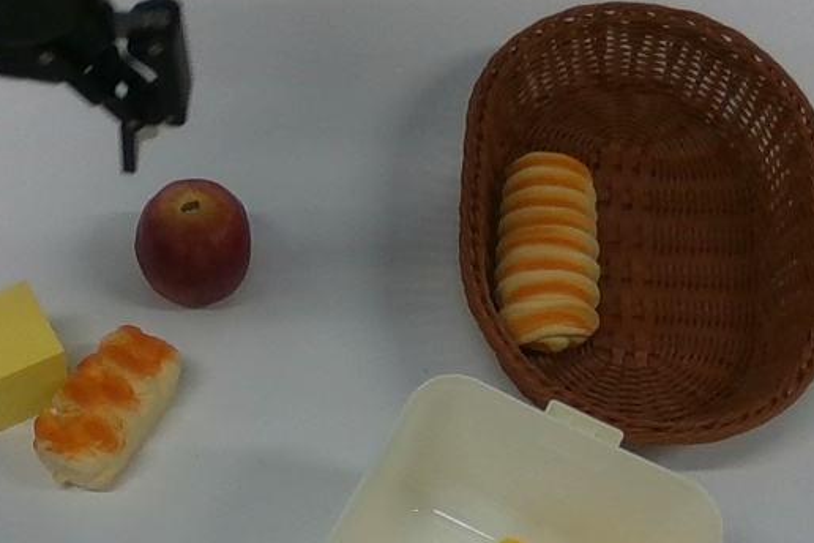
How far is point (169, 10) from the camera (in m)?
0.625
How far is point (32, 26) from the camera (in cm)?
58.6
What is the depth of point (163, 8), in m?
0.622
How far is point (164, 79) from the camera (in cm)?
64.1
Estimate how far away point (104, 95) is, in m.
0.648
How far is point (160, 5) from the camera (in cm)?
62.3
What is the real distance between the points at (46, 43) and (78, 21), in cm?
2.9
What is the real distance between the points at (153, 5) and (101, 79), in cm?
4.2
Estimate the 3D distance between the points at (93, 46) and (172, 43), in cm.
3.5
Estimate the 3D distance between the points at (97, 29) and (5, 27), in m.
0.048
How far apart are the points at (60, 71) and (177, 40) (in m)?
0.055
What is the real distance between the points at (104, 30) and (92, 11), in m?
0.015
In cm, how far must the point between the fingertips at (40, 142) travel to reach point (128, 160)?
4.9
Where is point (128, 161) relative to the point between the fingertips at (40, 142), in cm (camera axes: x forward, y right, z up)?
-1.4, 4.6, -1.3
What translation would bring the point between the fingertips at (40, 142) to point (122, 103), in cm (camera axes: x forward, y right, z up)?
-5.5, 4.6, 0.5
